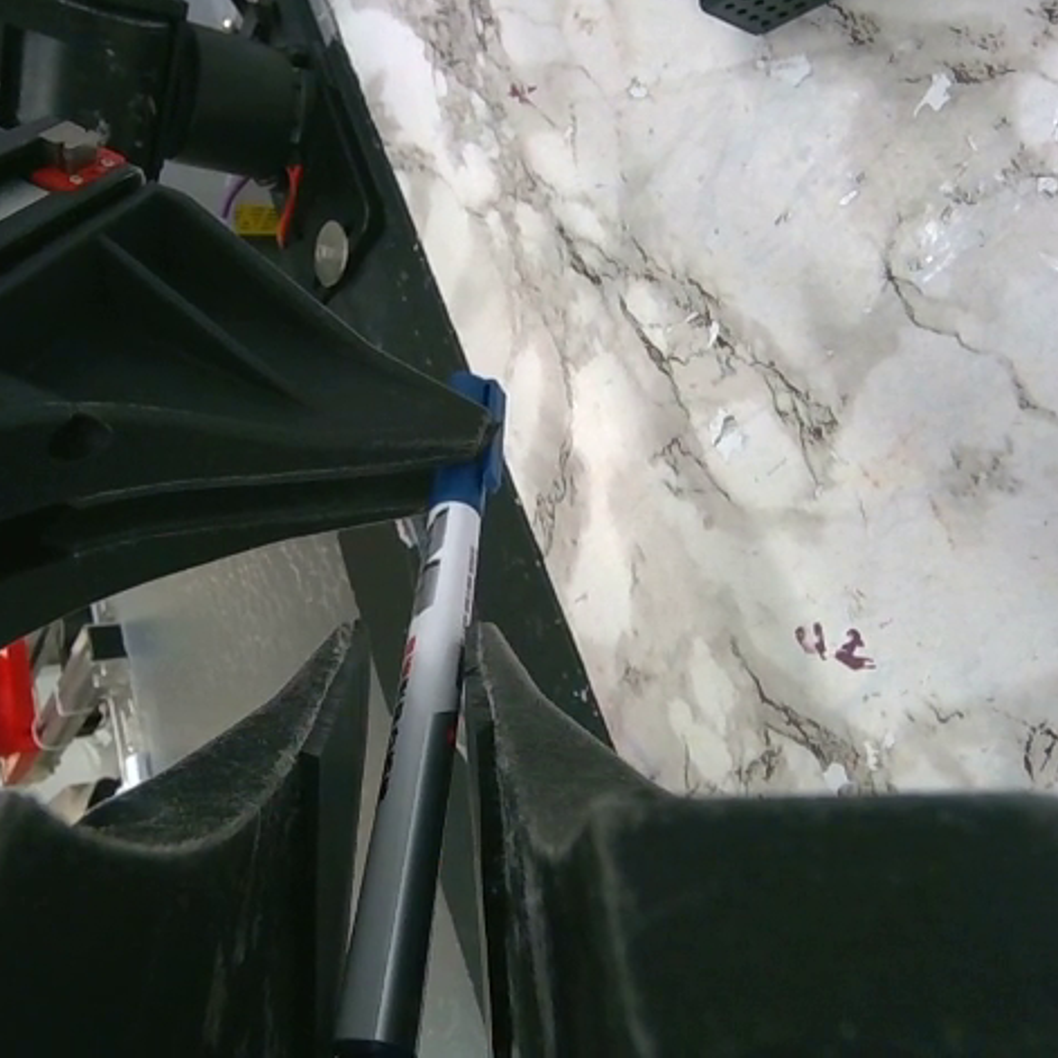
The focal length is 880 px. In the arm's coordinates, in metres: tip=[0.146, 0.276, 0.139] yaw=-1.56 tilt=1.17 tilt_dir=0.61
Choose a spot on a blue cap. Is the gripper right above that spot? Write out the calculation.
Blue cap: at (463, 484)
Where the gripper would land: (422, 640)
Gap right in the picture ≈ -0.013 m, after correcting for the viewing angle (in raw pixels, the point is right of the landing spot)
Gap up in the picture ≈ 0.027 m
Picture right, in the arm's axes = (cos(yaw), sin(yaw)) = (cos(-1.56), sin(-1.56)) = (0.011, -1.000)
Picture up, in the arm's axes = (-sin(yaw), cos(yaw)) = (1.000, 0.011)
Move = gap right × picture right + gap up × picture up = -0.013 × (0.011, -1.000) + 0.027 × (1.000, 0.011) = (0.027, 0.013) m
Target = tip + move = (0.146, 0.276) + (0.027, 0.013) = (0.173, 0.289) m
Distance to move = √(0.027² + 0.013²) = 0.030 m
Lined up (within 0.02 m)? 0.030 ≥ 0.02, so no
